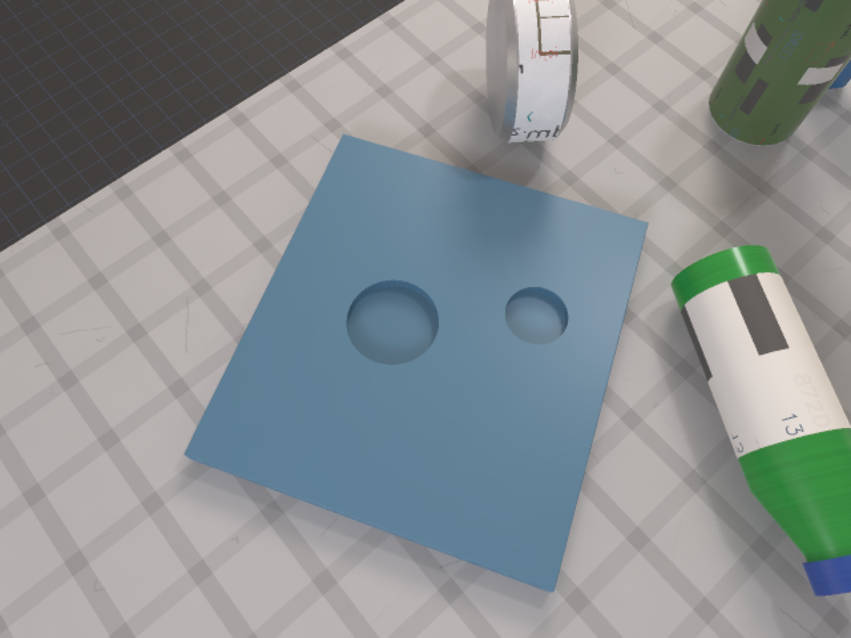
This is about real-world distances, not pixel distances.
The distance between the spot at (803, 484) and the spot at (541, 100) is 21.1 centimetres.
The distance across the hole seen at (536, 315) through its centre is 3.2 centimetres.
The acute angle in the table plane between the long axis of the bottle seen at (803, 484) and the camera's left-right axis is 79 deg.
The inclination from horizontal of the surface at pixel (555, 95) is 68 deg.
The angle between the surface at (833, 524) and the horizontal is 30 deg.
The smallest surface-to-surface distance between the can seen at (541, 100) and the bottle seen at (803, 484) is 9.7 centimetres.
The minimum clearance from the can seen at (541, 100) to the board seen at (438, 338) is 2.0 centimetres.
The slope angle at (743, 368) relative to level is 46 deg.
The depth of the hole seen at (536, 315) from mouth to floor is 0.7 centimetres.
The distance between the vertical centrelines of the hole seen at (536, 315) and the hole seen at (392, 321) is 7.3 centimetres.
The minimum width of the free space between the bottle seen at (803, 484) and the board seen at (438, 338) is 1.8 centimetres.
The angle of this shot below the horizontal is 66 deg.
